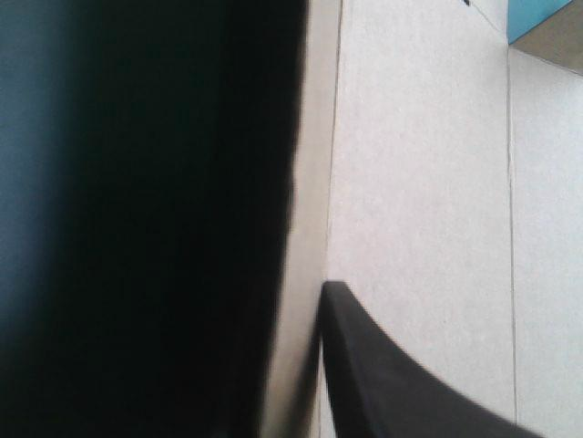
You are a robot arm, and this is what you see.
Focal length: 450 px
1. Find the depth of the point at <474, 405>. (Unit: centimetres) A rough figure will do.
about 7 cm
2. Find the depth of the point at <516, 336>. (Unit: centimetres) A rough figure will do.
about 29 cm
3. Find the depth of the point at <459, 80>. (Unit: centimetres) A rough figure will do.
about 27 cm
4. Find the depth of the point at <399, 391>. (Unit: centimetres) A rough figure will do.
about 7 cm
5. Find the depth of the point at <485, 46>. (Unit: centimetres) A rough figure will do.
about 30 cm
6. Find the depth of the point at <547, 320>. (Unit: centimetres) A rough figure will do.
about 33 cm
